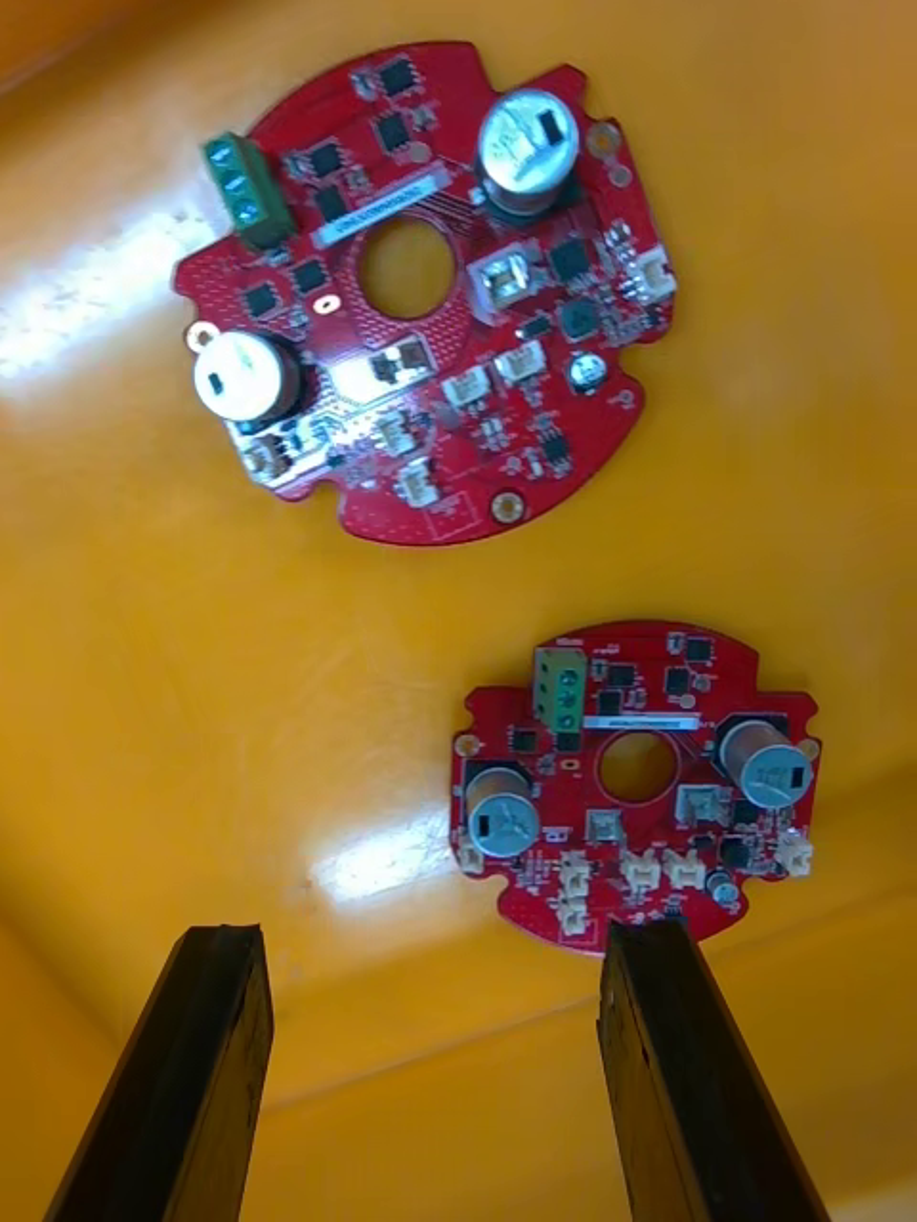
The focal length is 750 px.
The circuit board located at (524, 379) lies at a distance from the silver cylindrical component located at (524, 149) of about 0.038 m.
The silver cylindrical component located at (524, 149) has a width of 0.016 m.
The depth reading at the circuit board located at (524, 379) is 0.143 m.
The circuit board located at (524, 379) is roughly 0.088 m across.
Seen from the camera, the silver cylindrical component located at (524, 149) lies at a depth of 0.121 m.
